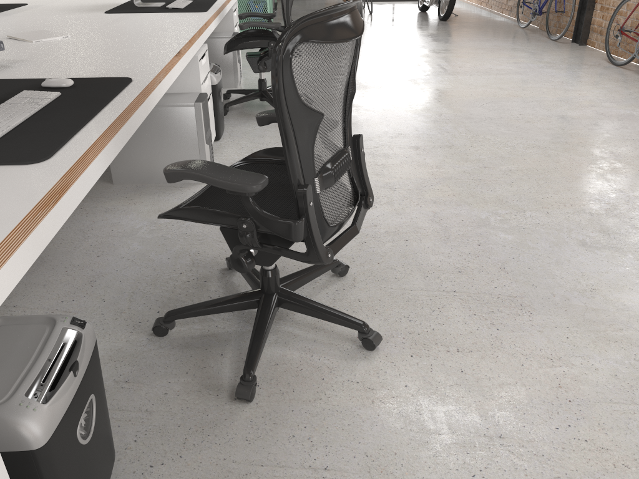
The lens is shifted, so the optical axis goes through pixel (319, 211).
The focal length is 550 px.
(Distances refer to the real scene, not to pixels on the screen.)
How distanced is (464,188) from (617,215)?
748 millimetres

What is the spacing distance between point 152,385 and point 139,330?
11.6 inches

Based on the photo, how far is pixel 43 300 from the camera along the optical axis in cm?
210

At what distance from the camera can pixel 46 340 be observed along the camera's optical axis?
1.20 meters

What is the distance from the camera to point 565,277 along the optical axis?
222cm

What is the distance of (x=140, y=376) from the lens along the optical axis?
1737 mm

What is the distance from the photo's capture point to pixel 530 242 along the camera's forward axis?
2.47 metres

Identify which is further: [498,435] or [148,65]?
[148,65]

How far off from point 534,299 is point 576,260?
0.39m

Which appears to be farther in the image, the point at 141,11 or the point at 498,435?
the point at 141,11

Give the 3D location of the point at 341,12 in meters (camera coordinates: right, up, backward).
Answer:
(0.06, 0.51, -1.42)

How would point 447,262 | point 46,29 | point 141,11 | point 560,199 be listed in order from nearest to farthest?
point 447,262 → point 560,199 → point 46,29 → point 141,11

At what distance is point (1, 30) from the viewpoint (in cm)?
306

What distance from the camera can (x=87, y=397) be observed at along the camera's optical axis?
4.02 feet

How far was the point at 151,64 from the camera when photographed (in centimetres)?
224

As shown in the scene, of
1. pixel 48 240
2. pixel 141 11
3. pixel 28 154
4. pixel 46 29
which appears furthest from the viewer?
pixel 141 11

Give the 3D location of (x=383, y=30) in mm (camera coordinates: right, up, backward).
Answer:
(921, 2613, -7962)

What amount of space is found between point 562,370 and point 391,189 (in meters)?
1.44

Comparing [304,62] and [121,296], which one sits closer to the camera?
[304,62]

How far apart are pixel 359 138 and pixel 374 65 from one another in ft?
14.0

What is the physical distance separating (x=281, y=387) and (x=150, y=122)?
1774 millimetres

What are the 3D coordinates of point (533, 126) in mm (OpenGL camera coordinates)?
(1538, 612, -3965)

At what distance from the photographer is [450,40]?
7.13m
